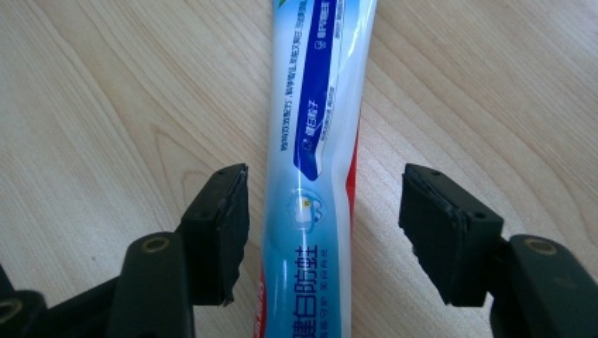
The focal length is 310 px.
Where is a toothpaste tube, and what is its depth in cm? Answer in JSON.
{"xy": [322, 27], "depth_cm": 13.1}
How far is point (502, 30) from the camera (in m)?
0.16
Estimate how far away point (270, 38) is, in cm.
16.8
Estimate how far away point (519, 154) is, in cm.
14.6
